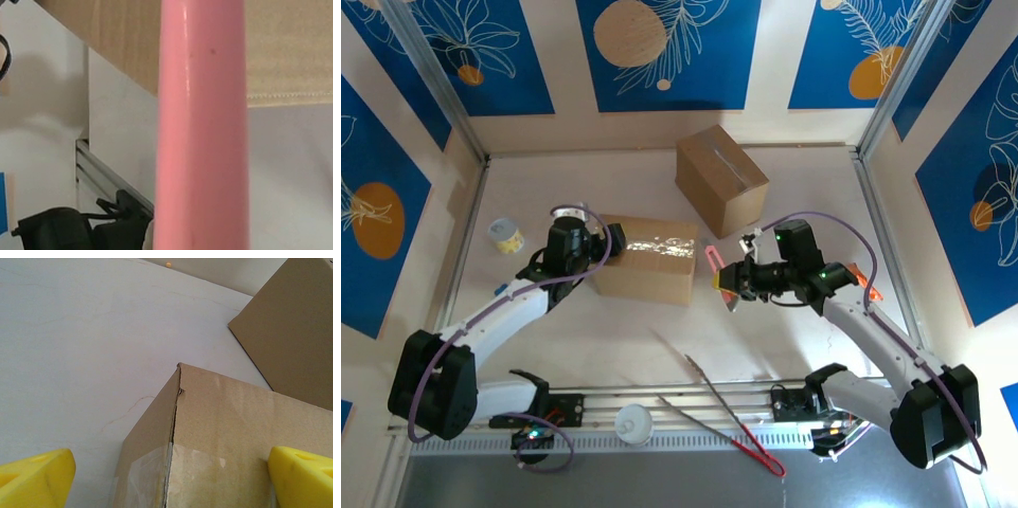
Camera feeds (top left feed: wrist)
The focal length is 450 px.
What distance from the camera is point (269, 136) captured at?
34.1 cm

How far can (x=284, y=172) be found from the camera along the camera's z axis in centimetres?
32.8

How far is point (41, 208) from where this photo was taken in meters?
0.802

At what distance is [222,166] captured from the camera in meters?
0.062

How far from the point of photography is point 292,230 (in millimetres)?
323

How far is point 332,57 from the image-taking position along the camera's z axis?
146 mm

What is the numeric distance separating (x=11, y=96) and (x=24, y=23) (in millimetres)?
117

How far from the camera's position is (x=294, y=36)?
0.136 m

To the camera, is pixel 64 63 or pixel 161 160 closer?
pixel 161 160

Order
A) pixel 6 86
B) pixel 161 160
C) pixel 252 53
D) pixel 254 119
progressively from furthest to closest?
pixel 6 86
pixel 254 119
pixel 252 53
pixel 161 160

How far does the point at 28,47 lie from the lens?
2.413 feet

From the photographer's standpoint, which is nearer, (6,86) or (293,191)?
(293,191)

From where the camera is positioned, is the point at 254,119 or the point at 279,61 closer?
the point at 279,61

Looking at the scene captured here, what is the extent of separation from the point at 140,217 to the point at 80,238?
10.3cm

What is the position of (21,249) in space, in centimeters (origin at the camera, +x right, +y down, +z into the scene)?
(-14.7, 12.6, 45.2)

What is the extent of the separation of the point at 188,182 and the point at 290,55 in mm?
88

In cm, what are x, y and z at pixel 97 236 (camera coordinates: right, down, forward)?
(-7.6, 12.4, 49.6)

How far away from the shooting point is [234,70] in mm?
66

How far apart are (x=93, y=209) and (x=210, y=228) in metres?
0.719

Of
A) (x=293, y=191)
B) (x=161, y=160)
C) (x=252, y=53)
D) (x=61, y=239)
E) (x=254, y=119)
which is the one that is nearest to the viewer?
(x=161, y=160)

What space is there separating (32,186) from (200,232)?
769mm

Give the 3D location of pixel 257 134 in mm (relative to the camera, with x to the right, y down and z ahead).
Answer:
(72, 8, 354)

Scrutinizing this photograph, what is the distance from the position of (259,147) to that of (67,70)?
497 mm
